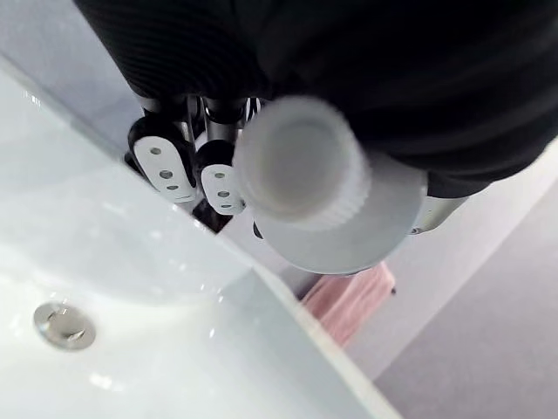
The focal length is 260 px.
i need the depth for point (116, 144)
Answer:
~34.1 cm
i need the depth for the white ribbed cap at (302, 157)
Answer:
~6.2 cm
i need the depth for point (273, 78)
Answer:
~6.2 cm
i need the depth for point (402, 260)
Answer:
~73.9 cm
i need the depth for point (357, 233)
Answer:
~7.3 cm
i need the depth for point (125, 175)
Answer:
~29.9 cm
